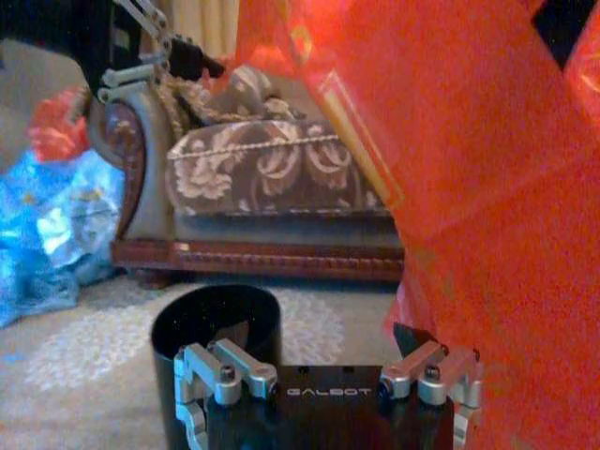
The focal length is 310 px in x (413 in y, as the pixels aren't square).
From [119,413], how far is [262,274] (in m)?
0.523

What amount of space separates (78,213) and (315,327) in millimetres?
936

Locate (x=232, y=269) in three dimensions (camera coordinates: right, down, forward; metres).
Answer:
(-0.260, 0.104, 1.112)

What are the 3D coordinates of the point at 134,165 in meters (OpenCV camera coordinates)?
(-0.594, -0.174, 1.066)

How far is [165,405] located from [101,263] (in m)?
0.939

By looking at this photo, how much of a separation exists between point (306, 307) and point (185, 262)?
463mm

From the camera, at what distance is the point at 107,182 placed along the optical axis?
1.216 metres

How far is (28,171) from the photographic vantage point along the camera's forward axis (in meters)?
1.280

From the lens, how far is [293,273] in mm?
1074

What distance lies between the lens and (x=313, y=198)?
36.24 inches

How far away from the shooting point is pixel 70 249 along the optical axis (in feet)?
3.564

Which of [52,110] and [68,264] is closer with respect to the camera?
[68,264]

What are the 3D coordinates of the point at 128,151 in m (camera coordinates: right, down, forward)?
(-0.608, -0.209, 1.056)

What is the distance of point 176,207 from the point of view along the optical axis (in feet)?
3.305

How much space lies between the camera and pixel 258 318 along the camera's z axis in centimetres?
62.5

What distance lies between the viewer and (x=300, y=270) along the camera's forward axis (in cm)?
106.7

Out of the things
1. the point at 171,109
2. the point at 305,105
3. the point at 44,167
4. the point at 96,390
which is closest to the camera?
the point at 96,390

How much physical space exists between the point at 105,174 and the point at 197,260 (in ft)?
1.609

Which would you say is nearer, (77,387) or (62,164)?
(77,387)

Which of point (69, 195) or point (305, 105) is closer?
point (69, 195)

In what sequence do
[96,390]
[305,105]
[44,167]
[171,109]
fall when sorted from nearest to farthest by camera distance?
[96,390]
[171,109]
[44,167]
[305,105]

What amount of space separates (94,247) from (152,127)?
424mm

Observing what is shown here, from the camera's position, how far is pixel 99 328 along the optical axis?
1.002 metres
